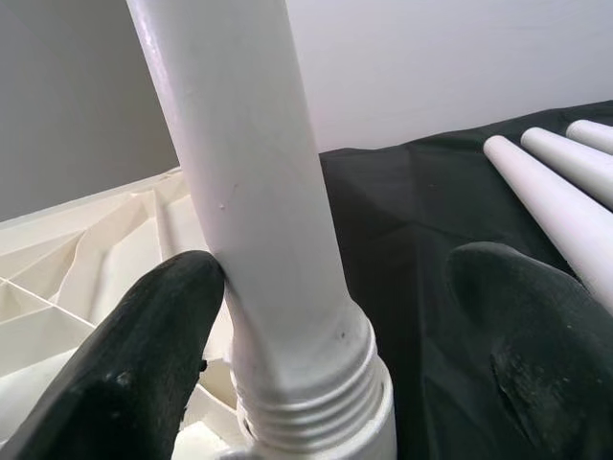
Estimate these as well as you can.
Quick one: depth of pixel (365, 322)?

0.112 m

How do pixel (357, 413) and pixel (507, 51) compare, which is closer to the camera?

Pixel (357, 413)

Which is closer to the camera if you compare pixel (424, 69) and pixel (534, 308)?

Pixel (534, 308)

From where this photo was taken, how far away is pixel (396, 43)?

0.488 m

